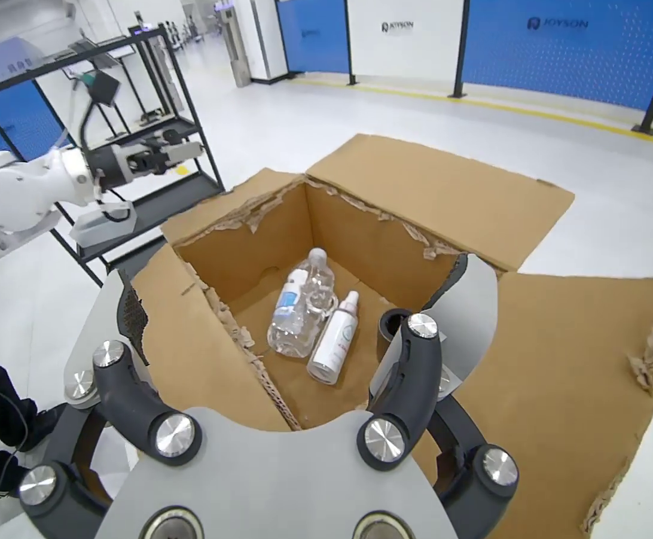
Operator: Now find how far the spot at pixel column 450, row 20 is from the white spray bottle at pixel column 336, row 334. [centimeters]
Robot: 315.7
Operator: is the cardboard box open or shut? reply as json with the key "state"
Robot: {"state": "open"}
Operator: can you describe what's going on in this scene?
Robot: a grey and black gripper is held over an open cardboard box with a clear plastic bottle, a white bottle and a dark round object inside. the box sits in a bright room with a pale shiny floor, and there's a white robot arm and a black metal rack off to the left. blue and white panels stand along the back.
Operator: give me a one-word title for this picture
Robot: unpacking
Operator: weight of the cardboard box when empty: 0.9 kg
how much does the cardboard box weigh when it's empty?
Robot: it weighs 0.9 kg when empty.
